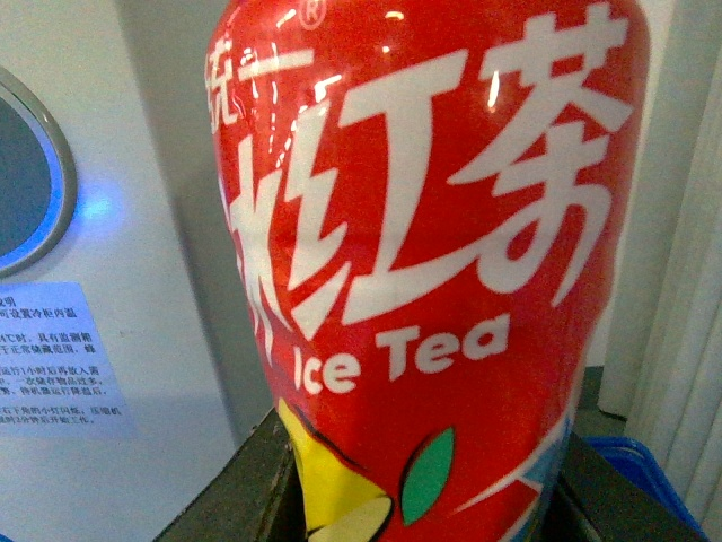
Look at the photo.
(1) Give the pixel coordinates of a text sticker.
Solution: <56, 361>
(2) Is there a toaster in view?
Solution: No.
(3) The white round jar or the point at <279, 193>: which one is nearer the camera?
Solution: No white round jar in view.
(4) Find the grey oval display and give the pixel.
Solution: <28, 169>
